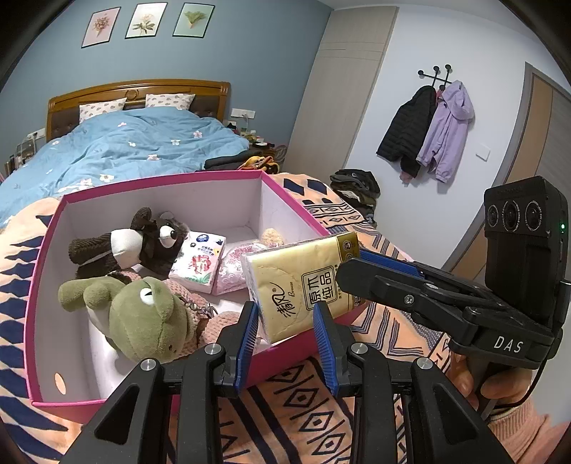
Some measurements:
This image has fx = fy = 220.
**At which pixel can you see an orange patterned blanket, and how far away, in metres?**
303,392, 0.20 metres

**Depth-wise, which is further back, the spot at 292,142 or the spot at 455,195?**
the spot at 292,142

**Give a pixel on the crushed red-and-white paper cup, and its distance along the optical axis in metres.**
not found

